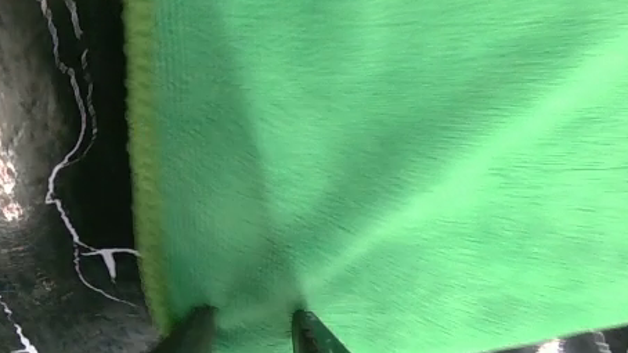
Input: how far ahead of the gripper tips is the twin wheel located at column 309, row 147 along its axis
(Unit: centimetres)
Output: Not found
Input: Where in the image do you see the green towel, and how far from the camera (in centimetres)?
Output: column 408, row 126, 13.1 cm
